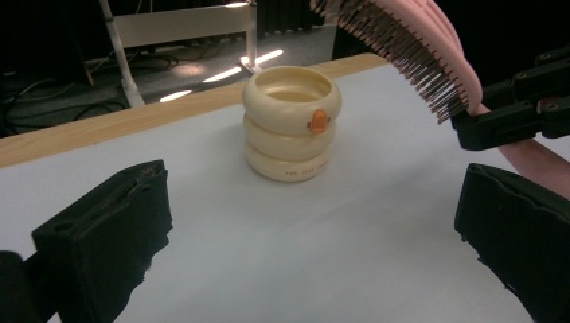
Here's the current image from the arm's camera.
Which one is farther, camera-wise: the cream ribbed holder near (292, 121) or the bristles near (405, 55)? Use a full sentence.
In terms of distance to the camera, between the cream ribbed holder near (292, 121) and the bristles near (405, 55) the larger belongs to the cream ribbed holder.
